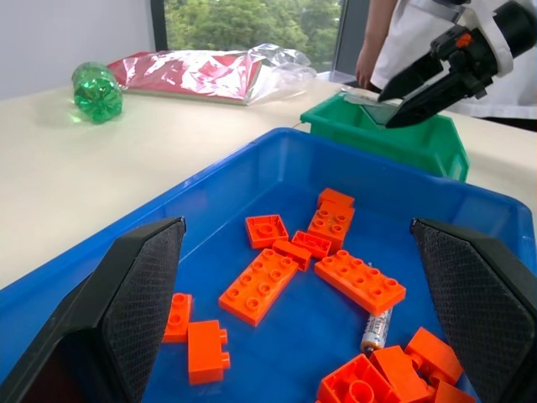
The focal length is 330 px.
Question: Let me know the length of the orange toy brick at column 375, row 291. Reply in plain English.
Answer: The physical length of the orange toy brick at column 375, row 291 comes to roughly 56 millimeters.

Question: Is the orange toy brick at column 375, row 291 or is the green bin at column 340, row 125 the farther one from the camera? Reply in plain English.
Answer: Seen from the camera, of the orange toy brick at column 375, row 291 and the green bin at column 340, row 125 the further one is the green bin.

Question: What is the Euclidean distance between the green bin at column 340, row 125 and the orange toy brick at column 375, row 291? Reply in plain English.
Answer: The green bin at column 340, row 125 and the orange toy brick at column 375, row 291 sit about 169 millimeters from each other.

